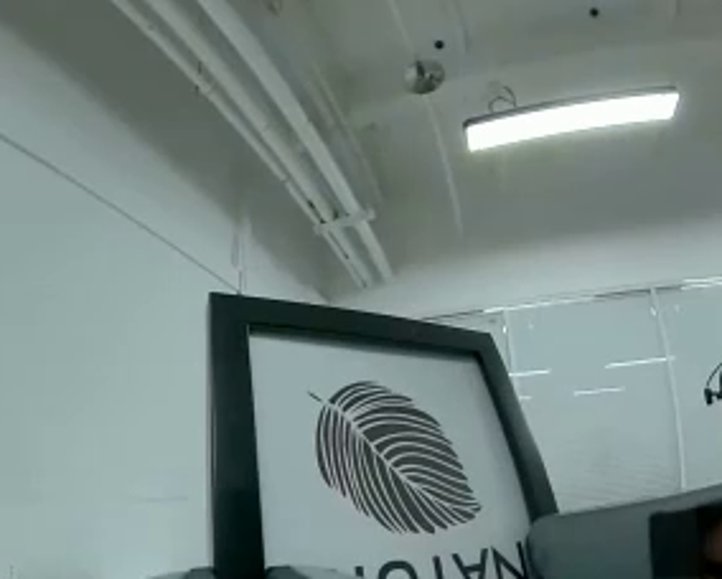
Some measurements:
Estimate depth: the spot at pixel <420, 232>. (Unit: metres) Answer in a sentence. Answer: The picture puts the spot at pixel <420, 232> at a depth of 3.53 m.
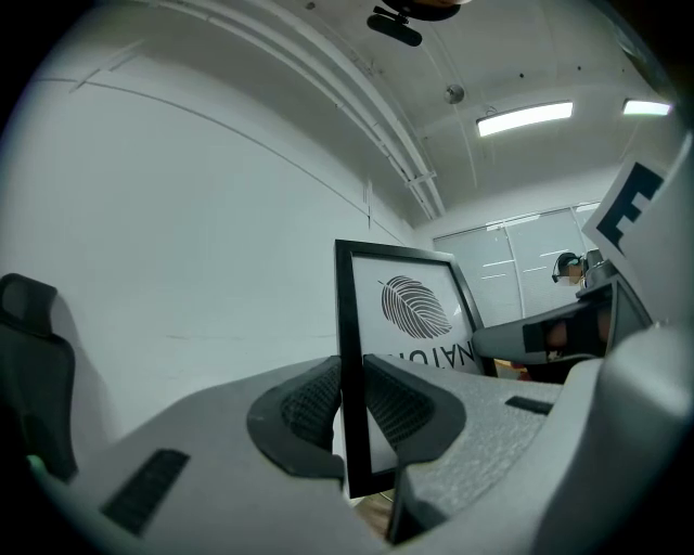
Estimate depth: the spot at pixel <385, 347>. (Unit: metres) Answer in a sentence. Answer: The picture puts the spot at pixel <385, 347> at a depth of 0.12 m.
